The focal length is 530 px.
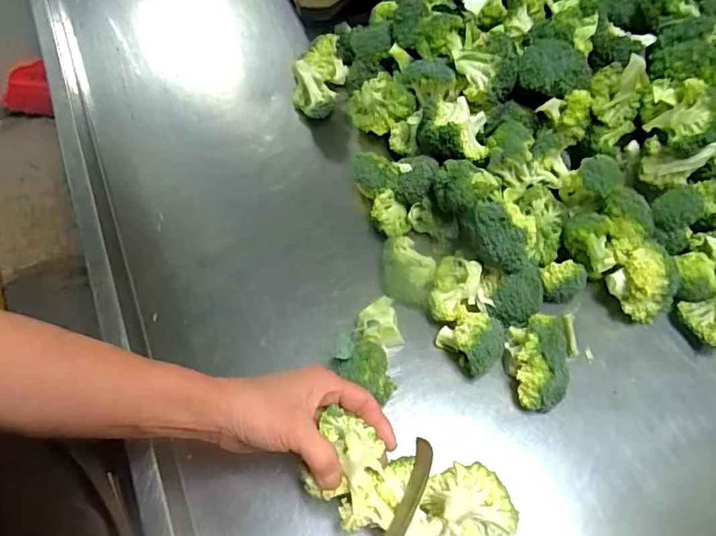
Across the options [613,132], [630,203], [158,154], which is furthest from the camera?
[158,154]

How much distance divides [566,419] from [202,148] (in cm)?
49.4

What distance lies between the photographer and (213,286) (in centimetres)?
54.3

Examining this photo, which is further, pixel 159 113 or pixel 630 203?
pixel 159 113

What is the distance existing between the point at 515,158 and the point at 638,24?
25.1 cm

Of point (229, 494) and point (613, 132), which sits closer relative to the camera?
point (229, 494)

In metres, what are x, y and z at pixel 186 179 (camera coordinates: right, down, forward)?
(-0.194, -0.101, 0.606)

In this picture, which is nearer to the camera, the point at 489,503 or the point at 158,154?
the point at 489,503

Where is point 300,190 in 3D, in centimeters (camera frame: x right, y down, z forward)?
(-6.3, -8.5, 58.6)

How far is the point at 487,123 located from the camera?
0.56 m

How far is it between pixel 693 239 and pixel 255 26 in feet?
1.99

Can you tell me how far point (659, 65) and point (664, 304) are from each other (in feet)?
0.80

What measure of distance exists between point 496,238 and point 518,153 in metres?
0.09

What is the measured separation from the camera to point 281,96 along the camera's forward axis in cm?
69.5

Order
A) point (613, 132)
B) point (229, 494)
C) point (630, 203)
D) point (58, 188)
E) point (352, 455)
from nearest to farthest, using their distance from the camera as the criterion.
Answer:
point (352, 455) < point (229, 494) < point (630, 203) < point (613, 132) < point (58, 188)

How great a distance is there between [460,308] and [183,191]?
33.1 centimetres

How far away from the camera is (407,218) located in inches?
21.80

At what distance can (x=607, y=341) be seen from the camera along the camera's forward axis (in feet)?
1.70

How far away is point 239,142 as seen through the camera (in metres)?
0.64

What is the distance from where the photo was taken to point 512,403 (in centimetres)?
47.5

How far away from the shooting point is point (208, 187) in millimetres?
600

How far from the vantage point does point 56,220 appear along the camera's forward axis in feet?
4.90

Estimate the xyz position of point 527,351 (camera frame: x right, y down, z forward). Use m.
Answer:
(0.143, 0.071, 0.451)
